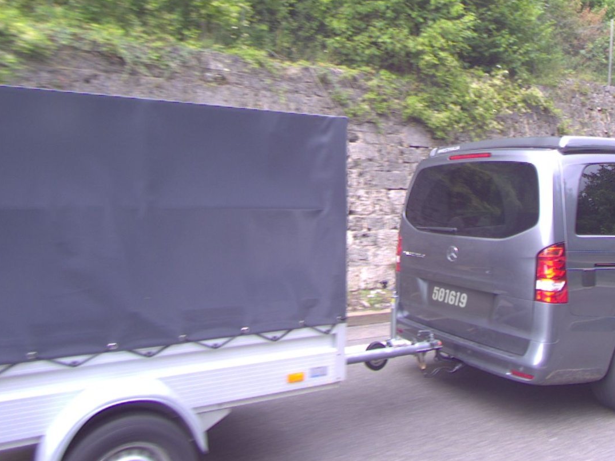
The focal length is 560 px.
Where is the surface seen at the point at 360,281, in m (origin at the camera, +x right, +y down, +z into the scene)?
(0.27, 0.24, 2.78)

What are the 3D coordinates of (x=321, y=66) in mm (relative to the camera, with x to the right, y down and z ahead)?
(213, -2291, 8112)

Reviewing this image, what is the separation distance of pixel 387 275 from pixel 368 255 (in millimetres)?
165

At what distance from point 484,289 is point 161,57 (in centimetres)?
544

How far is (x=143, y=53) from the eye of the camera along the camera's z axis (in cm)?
711

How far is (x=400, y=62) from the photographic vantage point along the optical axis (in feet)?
29.7

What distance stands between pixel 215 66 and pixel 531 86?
5.84 meters

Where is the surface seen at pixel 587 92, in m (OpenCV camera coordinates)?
(5.77, -2.71, 10.96)

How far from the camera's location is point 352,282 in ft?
9.71

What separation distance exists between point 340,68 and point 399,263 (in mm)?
6002

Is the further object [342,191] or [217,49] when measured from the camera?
[217,49]

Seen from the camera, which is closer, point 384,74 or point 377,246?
point 377,246

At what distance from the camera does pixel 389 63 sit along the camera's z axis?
9.37 metres

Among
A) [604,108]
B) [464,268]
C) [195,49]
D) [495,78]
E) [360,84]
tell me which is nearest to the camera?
[464,268]

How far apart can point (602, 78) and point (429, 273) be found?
11.7m

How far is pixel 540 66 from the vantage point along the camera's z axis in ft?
34.9

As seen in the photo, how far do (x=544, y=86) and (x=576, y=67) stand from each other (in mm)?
3311

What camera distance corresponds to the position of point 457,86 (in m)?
9.13

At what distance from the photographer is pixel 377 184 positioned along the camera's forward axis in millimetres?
2940

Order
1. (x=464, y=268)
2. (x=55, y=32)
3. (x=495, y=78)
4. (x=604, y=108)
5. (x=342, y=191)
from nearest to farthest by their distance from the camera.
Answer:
(x=342, y=191), (x=464, y=268), (x=55, y=32), (x=495, y=78), (x=604, y=108)

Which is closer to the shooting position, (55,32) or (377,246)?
(377,246)

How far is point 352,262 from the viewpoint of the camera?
2.81 m

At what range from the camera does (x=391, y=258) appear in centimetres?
286
